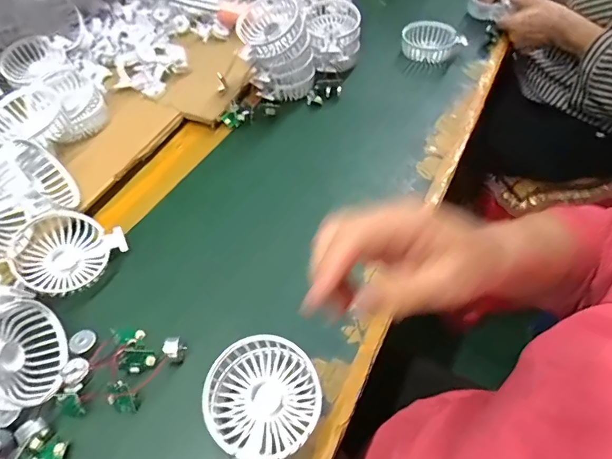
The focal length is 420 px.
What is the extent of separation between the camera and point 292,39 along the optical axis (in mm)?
565

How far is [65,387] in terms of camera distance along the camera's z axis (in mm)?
363

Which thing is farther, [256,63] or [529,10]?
[529,10]

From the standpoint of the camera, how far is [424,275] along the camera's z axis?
0.693ft

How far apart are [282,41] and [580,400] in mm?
528

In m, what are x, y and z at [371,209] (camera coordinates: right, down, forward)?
(0.035, -0.011, 0.220)

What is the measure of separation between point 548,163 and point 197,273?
0.795 metres

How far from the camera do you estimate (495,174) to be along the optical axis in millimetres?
875

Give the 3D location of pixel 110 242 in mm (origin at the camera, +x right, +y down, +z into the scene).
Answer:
(-215, 15, 455)

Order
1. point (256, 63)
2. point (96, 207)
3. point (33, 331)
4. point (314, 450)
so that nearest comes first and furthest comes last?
point (314, 450) → point (33, 331) → point (96, 207) → point (256, 63)

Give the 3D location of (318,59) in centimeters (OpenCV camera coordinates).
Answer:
(2.0, -27.1, 66.2)

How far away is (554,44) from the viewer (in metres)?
0.725

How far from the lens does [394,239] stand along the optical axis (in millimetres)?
212

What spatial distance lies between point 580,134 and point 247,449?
807 mm

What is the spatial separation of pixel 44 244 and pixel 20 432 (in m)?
0.191

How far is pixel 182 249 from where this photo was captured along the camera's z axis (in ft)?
2.038

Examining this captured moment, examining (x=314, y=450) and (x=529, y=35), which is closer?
(x=314, y=450)

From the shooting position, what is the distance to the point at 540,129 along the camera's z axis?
837 millimetres

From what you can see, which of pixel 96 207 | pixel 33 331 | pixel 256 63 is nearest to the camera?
pixel 33 331

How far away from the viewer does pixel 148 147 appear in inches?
22.10

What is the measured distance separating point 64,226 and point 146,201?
146mm

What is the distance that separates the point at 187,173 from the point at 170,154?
36 mm

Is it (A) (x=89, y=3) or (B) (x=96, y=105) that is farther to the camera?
(A) (x=89, y=3)
